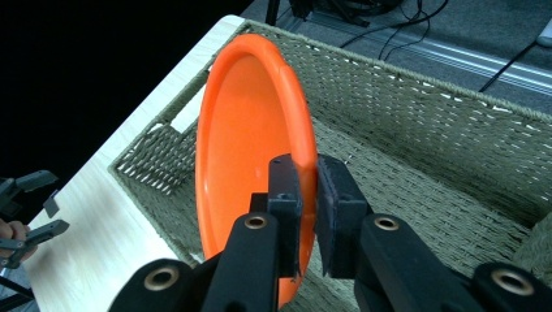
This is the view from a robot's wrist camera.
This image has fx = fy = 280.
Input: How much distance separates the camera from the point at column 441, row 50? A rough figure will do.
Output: 52 inches
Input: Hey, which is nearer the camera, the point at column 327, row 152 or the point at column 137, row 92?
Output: The point at column 327, row 152
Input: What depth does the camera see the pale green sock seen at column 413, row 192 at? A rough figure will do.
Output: I'd need a view that shows the pale green sock, and this one doesn't.
